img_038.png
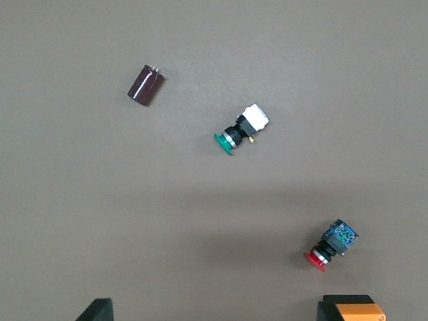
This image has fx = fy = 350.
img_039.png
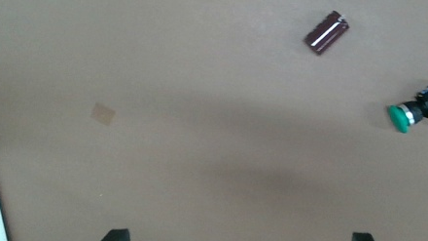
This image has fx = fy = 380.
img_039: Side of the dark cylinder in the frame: right.
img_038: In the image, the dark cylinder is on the left.
